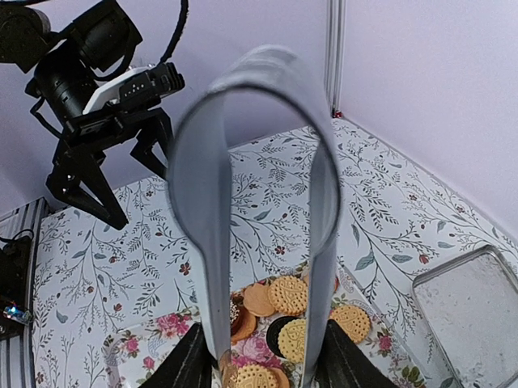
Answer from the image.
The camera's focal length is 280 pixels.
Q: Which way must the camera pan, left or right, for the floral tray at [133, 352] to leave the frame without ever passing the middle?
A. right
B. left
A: A
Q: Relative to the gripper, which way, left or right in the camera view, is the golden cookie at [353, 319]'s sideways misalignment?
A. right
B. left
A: A
